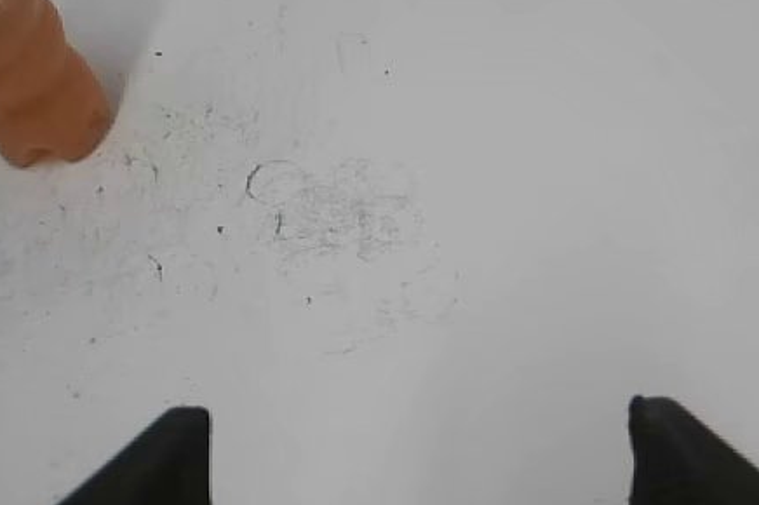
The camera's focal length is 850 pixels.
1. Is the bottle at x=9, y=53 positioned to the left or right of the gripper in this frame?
left
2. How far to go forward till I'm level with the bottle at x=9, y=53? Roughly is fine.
about 29 cm
